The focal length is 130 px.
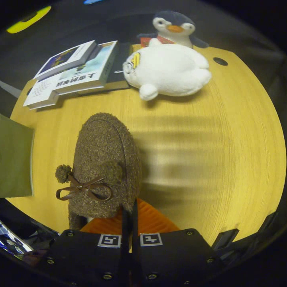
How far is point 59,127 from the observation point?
32.2cm

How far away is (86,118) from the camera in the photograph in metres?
0.316

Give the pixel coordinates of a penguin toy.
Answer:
(174,26)

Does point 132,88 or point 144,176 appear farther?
point 132,88

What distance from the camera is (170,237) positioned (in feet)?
0.199

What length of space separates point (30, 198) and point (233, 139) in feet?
2.071

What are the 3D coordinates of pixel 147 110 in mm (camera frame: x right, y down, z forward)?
(11, -87, 292)

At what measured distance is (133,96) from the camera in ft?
1.007

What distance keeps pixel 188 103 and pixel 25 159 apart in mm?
505

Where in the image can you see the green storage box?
[6,159]

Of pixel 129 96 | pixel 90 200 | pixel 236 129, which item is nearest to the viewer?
pixel 90 200

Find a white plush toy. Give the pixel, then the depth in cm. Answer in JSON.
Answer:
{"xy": [168, 69], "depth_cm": 19.7}

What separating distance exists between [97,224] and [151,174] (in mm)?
183

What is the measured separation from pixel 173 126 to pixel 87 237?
263mm

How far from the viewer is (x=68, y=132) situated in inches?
12.31

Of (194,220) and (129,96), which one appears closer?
(194,220)

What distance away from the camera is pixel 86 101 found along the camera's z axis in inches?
12.90

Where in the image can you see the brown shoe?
[104, 167]

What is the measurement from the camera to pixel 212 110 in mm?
270

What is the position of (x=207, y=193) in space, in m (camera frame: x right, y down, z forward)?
(0.134, 0.115, 0.229)

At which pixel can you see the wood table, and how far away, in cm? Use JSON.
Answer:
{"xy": [210, 159], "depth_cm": 24.5}

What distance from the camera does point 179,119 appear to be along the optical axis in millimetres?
276
